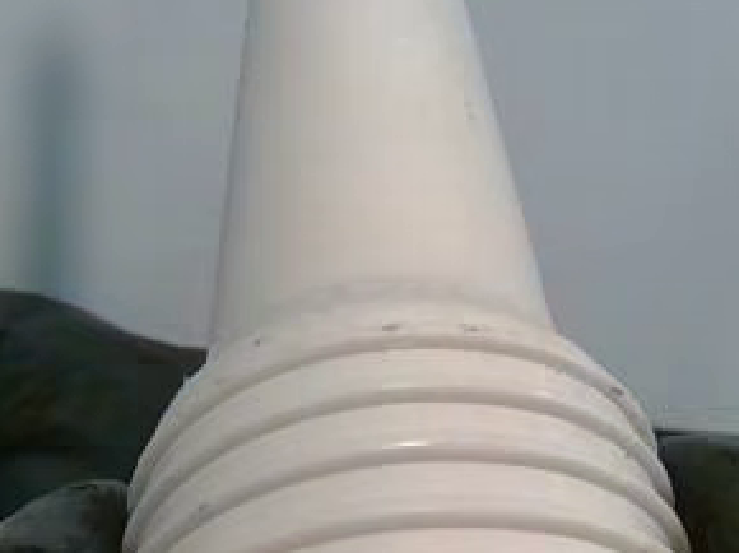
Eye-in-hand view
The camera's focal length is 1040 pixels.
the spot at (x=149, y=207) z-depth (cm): 48.9
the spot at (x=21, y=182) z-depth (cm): 48.6
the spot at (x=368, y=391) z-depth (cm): 7.1
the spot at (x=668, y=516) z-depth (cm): 7.3
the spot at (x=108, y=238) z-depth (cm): 48.9
